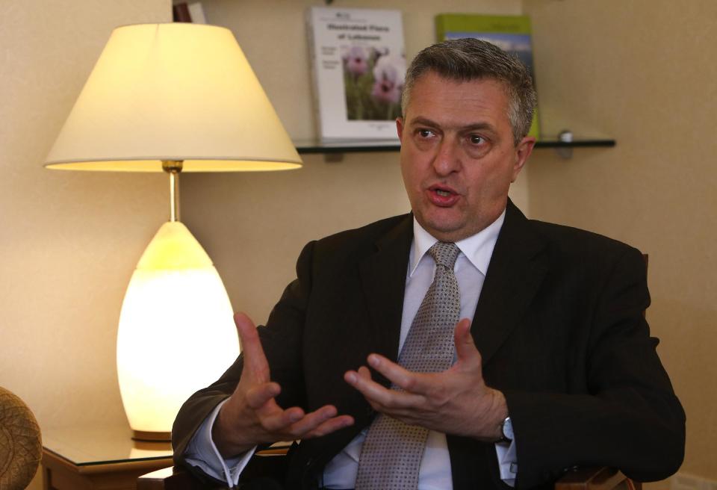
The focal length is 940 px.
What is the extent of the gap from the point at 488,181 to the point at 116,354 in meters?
1.22

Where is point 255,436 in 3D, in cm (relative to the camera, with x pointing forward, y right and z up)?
(159, -17, -32)

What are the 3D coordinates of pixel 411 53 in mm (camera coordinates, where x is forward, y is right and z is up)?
(3371, 191, 687)

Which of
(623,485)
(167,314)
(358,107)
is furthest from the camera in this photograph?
(358,107)

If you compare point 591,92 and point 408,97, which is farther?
point 591,92

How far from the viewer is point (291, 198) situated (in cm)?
324

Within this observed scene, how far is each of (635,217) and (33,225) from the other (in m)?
1.83

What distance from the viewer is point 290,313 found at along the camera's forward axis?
76.8 inches

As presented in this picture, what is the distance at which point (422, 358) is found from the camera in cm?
175

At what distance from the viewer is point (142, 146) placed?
2.22 metres

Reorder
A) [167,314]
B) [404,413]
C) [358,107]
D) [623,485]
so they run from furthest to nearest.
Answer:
[358,107], [167,314], [623,485], [404,413]

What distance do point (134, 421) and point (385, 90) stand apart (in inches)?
55.7

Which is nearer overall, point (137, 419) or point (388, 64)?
point (137, 419)

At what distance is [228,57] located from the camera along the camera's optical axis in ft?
7.84

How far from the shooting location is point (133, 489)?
2.27m

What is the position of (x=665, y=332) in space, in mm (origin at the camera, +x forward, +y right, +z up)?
(2887, 941, -267)

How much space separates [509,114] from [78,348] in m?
1.45

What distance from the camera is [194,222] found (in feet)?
10.2

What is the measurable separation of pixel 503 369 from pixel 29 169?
152 centimetres

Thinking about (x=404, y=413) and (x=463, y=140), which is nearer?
(x=404, y=413)

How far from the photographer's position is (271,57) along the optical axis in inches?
126

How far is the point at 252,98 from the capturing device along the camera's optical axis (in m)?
2.40

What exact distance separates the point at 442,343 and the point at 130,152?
926mm
